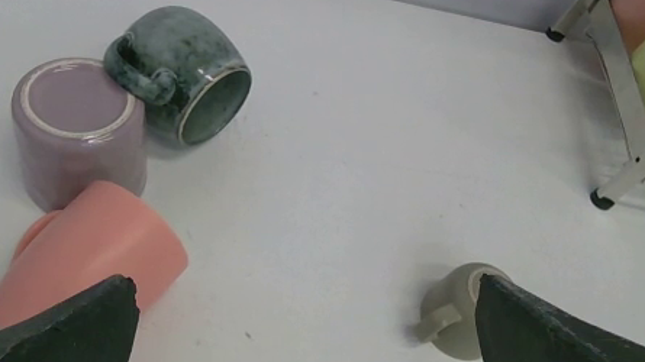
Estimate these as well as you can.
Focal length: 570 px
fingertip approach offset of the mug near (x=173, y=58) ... 260 mm
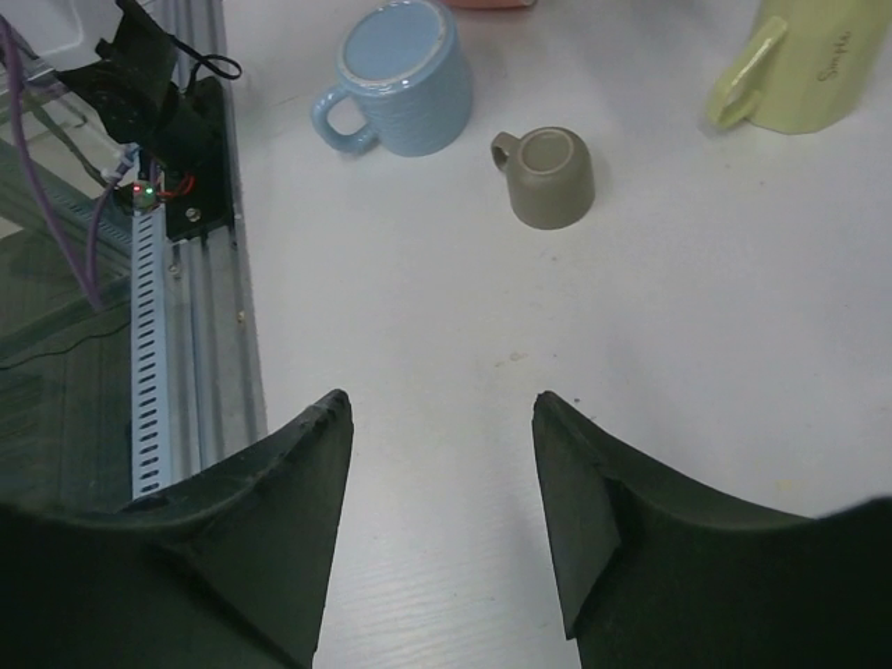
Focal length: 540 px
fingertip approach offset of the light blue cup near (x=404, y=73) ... 329 mm
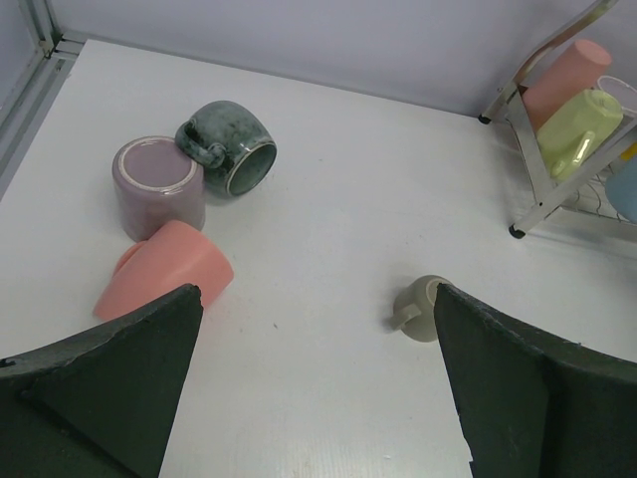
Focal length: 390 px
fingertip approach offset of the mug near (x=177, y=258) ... 116 mm
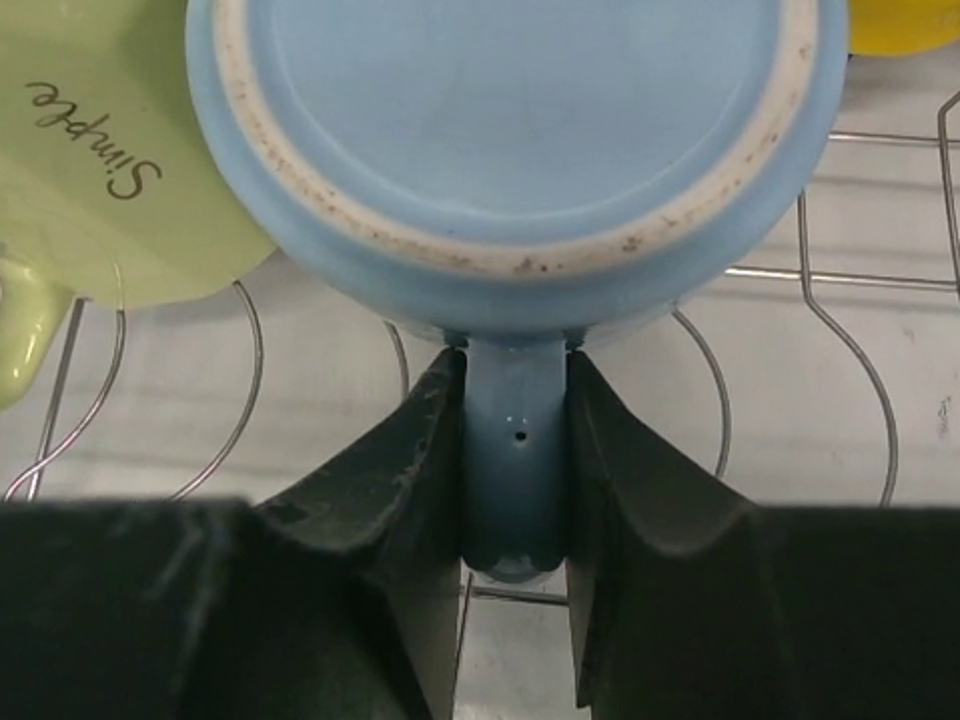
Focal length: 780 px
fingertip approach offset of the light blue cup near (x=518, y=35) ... 21 mm
